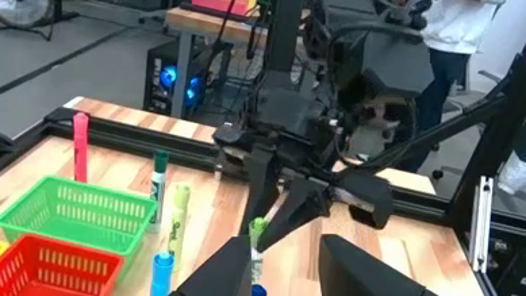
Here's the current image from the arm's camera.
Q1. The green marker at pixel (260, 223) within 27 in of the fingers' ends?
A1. yes

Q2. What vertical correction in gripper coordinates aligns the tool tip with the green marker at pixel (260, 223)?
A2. down by 4.6 in

